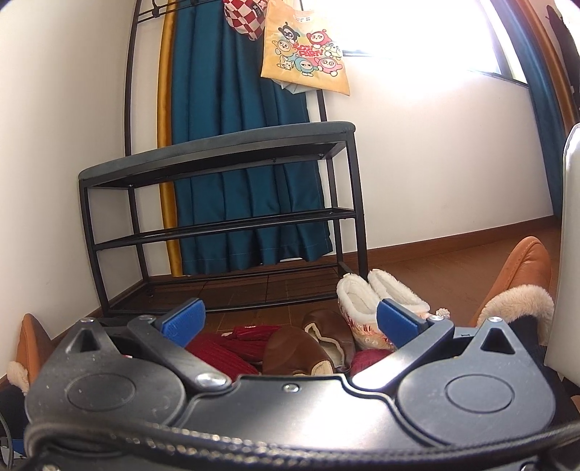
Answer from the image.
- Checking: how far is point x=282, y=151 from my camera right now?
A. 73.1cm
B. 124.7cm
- A
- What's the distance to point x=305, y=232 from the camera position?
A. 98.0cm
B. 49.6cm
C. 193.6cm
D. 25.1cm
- A
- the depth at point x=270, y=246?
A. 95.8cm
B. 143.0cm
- A
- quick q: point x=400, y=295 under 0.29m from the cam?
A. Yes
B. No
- B
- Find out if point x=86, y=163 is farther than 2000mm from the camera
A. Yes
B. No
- B
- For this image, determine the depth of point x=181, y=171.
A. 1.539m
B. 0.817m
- B
